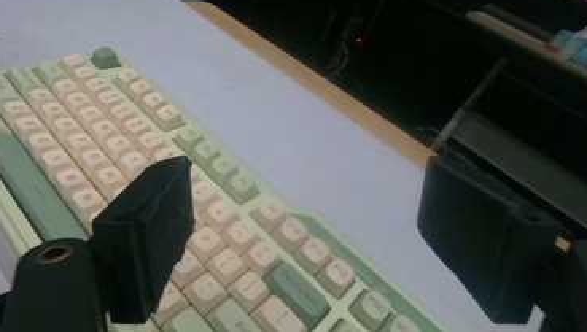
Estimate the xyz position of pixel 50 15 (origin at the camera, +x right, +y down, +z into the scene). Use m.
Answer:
(-0.278, -0.173, 0.376)

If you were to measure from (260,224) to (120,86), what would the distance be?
167 mm

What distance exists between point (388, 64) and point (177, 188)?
5.842 feet

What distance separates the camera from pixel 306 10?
1644 millimetres

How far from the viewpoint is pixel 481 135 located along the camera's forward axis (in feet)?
5.034

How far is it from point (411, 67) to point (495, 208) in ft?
5.643

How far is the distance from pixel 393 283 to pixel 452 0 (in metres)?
1.361

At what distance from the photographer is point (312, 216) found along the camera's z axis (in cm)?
23.9

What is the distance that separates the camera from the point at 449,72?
1.541 metres

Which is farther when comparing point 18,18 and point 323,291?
point 18,18

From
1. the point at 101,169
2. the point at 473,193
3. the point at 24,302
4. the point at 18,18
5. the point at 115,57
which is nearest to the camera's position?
the point at 24,302

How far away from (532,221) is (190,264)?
0.157 meters

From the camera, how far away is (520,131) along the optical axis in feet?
4.731

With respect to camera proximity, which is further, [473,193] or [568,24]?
[568,24]

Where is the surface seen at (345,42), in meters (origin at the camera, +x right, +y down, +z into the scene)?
(0.277, -0.662, 1.849)

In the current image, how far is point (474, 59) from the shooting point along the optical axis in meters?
1.462

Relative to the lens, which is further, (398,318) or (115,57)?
(115,57)

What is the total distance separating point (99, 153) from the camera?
0.214 m

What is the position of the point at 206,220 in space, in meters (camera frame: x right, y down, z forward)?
(-0.054, 0.033, 0.207)

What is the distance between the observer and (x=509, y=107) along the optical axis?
1437mm

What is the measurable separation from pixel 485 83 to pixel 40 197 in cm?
160.1

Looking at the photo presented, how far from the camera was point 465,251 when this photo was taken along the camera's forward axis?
0.082 metres

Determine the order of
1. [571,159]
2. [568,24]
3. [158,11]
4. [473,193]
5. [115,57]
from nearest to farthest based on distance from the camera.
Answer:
[473,193] < [115,57] < [158,11] < [568,24] < [571,159]
